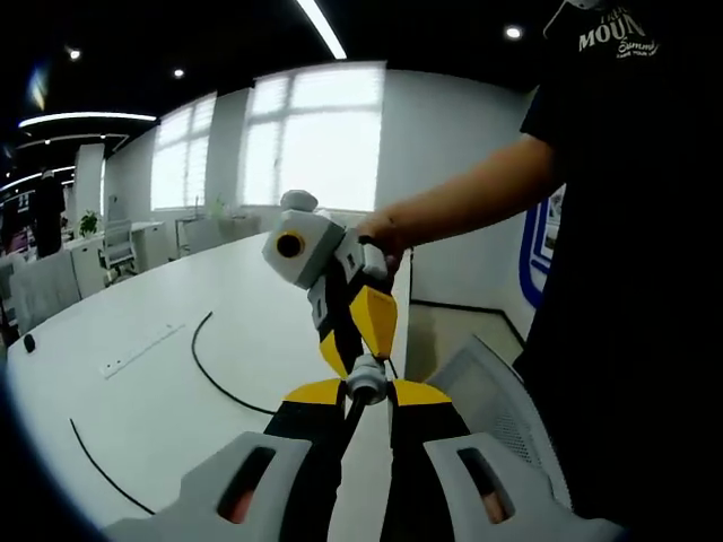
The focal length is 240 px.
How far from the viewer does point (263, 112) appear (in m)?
2.23

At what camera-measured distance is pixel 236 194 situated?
8.431 feet

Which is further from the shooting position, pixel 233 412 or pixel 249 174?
pixel 249 174

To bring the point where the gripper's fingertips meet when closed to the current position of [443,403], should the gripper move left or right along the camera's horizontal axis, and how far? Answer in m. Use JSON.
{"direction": "right", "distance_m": 0.027}

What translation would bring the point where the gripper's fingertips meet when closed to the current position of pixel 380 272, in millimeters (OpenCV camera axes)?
(7, -59, 61)

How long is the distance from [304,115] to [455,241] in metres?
2.15

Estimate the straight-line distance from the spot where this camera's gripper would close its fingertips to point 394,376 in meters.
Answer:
0.36

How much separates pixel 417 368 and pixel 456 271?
3.985ft

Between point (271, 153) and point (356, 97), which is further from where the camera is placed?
point (271, 153)

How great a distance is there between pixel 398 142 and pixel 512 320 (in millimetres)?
2138

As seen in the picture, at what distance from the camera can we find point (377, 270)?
0.580ft

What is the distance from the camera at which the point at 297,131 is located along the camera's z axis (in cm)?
224.7

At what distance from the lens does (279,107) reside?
2.19 m

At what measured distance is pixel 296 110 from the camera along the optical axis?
2172 millimetres

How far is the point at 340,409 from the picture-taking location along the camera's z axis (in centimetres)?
8.6

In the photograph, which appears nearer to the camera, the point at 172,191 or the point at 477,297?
the point at 477,297

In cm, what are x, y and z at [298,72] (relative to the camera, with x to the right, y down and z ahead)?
(-79.5, -239.3, 201.3)

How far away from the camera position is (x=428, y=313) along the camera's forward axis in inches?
94.52

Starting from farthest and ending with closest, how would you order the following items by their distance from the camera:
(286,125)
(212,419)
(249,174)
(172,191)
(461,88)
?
(172,191) → (249,174) → (286,125) → (461,88) → (212,419)

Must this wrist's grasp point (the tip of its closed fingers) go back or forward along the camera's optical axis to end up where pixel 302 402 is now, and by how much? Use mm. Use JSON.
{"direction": "back", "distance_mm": 34}

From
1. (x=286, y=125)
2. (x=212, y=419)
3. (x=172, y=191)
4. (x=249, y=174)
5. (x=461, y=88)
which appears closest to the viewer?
(x=212, y=419)

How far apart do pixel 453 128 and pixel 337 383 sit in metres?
2.50

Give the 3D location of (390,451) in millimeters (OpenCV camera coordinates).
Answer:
(36, 258, 274)

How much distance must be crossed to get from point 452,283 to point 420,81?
2208 mm

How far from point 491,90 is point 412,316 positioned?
2581 millimetres

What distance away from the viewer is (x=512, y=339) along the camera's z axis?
193.4 centimetres

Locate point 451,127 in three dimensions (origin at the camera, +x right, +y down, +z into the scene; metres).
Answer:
(0.847, -1.439, 1.920)
